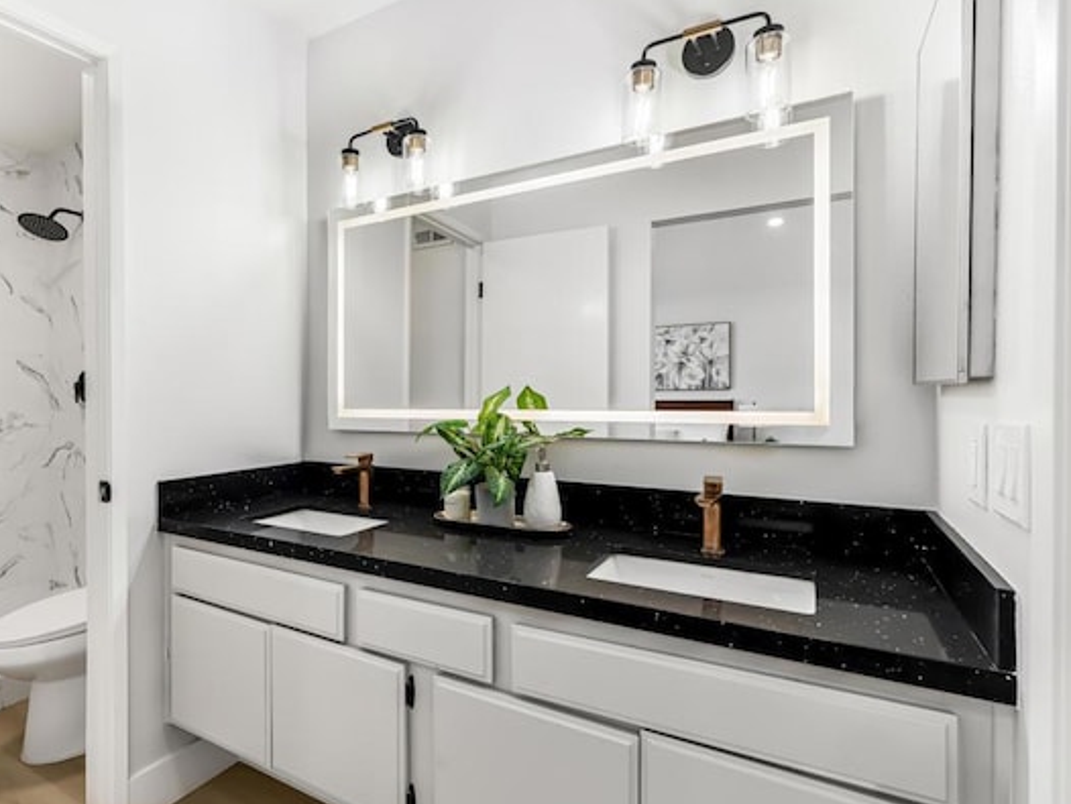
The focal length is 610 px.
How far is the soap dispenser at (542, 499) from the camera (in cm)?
157.1
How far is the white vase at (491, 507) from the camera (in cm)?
165.7
